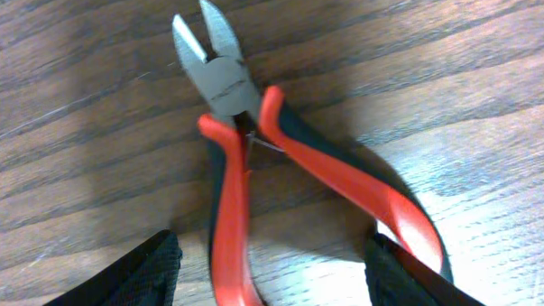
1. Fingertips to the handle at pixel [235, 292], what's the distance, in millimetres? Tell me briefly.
Around 17 millimetres to the handle at pixel [235, 292].
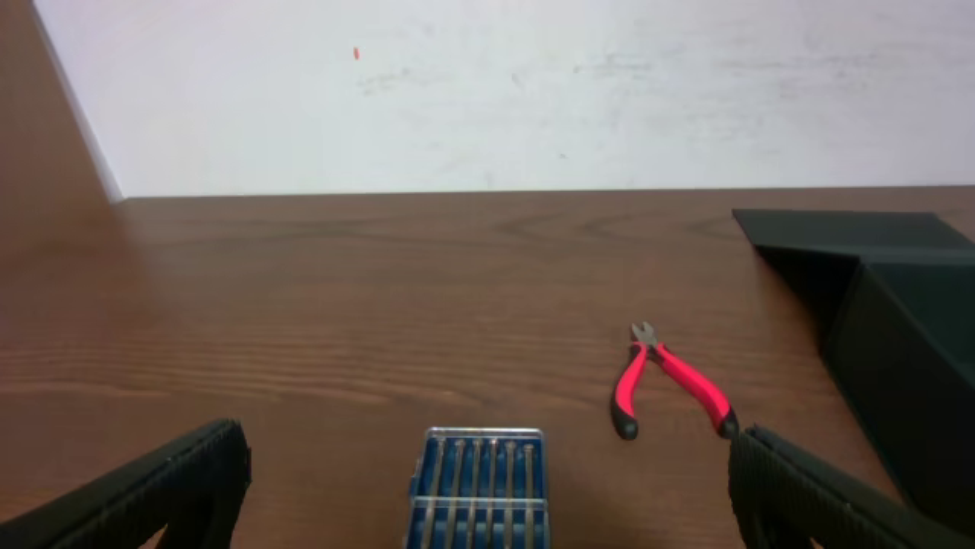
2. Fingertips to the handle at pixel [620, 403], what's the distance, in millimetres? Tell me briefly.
Around 228 millimetres to the handle at pixel [620, 403].
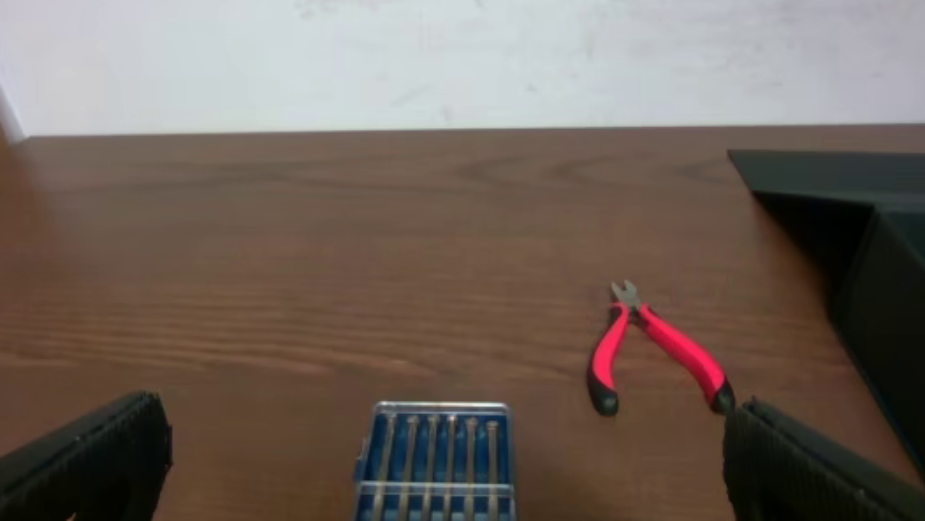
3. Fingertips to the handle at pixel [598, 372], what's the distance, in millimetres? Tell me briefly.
Around 229 millimetres to the handle at pixel [598, 372].
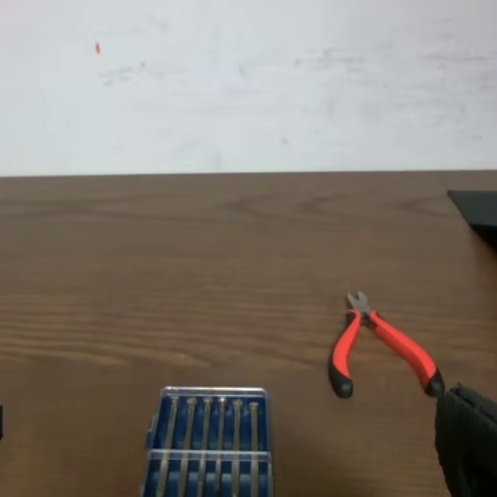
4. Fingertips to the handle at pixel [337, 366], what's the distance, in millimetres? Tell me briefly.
Around 226 millimetres to the handle at pixel [337, 366].
